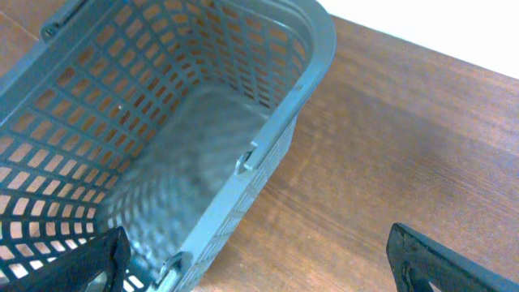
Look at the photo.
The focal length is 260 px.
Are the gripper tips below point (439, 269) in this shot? no
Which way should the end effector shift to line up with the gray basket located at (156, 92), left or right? left
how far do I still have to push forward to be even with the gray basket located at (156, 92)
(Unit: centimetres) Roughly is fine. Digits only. 38
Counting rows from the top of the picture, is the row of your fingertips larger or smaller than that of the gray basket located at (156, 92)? larger
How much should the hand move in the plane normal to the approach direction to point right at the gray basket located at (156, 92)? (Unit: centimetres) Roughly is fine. left 18, then down 5
